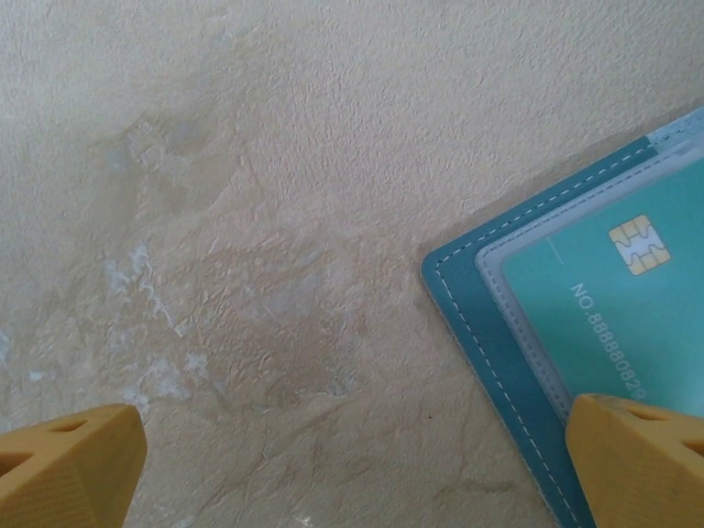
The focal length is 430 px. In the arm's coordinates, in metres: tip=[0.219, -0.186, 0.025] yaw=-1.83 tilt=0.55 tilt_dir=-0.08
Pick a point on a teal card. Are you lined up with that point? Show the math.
Teal card: at (607, 288)
Spot straight below the gripper: (356, 404)
Error right in the picture ≈ 0.055 m
Error up in the picture ≈ 0.029 m
Picture right, in the arm's axes = (cos(yaw), sin(yaw)) = (cos(-1.83), sin(-1.83)) = (-0.256, -0.967)
Picture up, in the arm's axes = (-sin(yaw), cos(yaw)) = (0.967, -0.256)
Move = error right × picture right + error up × picture up = 0.055 × (-0.256, -0.967) + 0.029 × (0.967, -0.256) = (0.014, -0.061) m
Goal = tip + move = (0.219, -0.186) + (0.014, -0.061) = (0.233, -0.247) m
Distance to move = √(0.014² + (-0.061)²) = 0.063 m
Lined up (within 0.02 m)? 0.063 ≥ 0.02, so no
